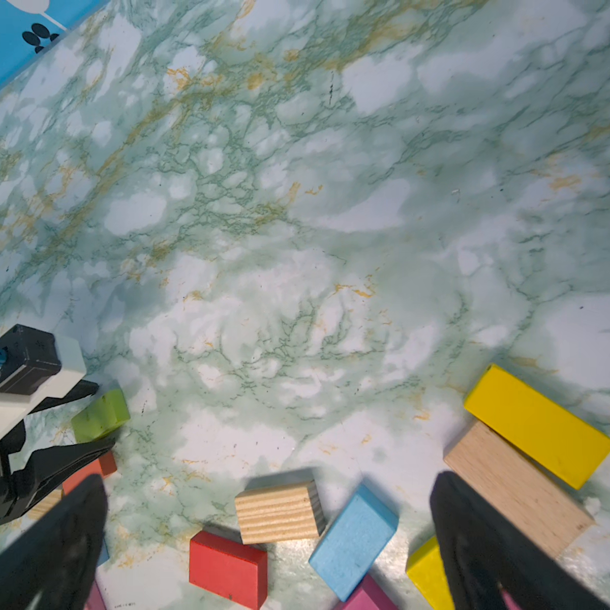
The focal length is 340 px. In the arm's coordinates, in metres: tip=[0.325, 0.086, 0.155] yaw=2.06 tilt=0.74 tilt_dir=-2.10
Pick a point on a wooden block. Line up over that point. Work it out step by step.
Wooden block: at (538, 507)
Where the gripper would land: (356, 413)
Error right in the image ≈ 0.089 m
Error up in the image ≈ -0.034 m
Image right, in the arm's axes = (cos(yaw), sin(yaw)) = (cos(2.06), sin(2.06)) = (-0.470, 0.883)
Image up, in the arm's axes = (-sin(yaw), cos(yaw)) = (-0.883, -0.470)
Move = error right × image right + error up × image up = 0.089 × (-0.470, 0.883) + (-0.034) × (-0.883, -0.470) = (-0.012, 0.095) m
New position = tip + move = (0.325, 0.086) + (-0.012, 0.095) = (0.313, 0.181) m
Length of the move = √((-0.012)² + 0.095²) = 0.096 m
Lined up already (within 0.02 m)? 0.096 ≥ 0.02, so no
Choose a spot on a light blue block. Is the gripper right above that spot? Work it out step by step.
Light blue block: at (361, 530)
Where the gripper would land: (356, 413)
Error right in the image ≈ 0.004 m
Error up in the image ≈ -0.061 m
Image right, in the arm's axes = (cos(yaw), sin(yaw)) = (cos(2.06), sin(2.06)) = (-0.470, 0.883)
Image up, in the arm's axes = (-sin(yaw), cos(yaw)) = (-0.883, -0.470)
Move = error right × image right + error up × image up = 0.004 × (-0.470, 0.883) + (-0.061) × (-0.883, -0.470) = (0.052, 0.032) m
New position = tip + move = (0.325, 0.086) + (0.052, 0.032) = (0.377, 0.118) m
Length of the move = √(0.052² + 0.032²) = 0.061 m
Lined up (within 0.02 m)? 0.061 ≥ 0.02, so no
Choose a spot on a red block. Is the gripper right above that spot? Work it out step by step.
Red block: at (229, 566)
Where the gripper would land: (356, 413)
Error right in the image ≈ -0.086 m
Error up in the image ≈ -0.100 m
Image right, in the arm's axes = (cos(yaw), sin(yaw)) = (cos(2.06), sin(2.06)) = (-0.470, 0.883)
Image up, in the arm's axes = (-sin(yaw), cos(yaw)) = (-0.883, -0.470)
Move = error right × image right + error up × image up = -0.086 × (-0.470, 0.883) + (-0.100) × (-0.883, -0.470) = (0.129, -0.029) m
New position = tip + move = (0.325, 0.086) + (0.129, -0.029) = (0.454, 0.057) m
Length of the move = √(0.129² + (-0.029)²) = 0.132 m
Lined up (within 0.02 m)? 0.132 ≥ 0.02, so no
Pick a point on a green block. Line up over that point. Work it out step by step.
Green block: at (104, 416)
Where the gripper would land: (356, 413)
Error right in the image ≈ -0.220 m
Error up in the image ≈ -0.018 m
Image right, in the arm's axes = (cos(yaw), sin(yaw)) = (cos(2.06), sin(2.06)) = (-0.470, 0.883)
Image up, in the arm's axes = (-sin(yaw), cos(yaw)) = (-0.883, -0.470)
Move = error right × image right + error up × image up = -0.220 × (-0.470, 0.883) + (-0.018) × (-0.883, -0.470) = (0.119, -0.186) m
New position = tip + move = (0.325, 0.086) + (0.119, -0.186) = (0.444, -0.100) m
Length of the move = √(0.119² + (-0.186)²) = 0.221 m
Lined up already (within 0.02 m)? 0.221 ≥ 0.02, so no
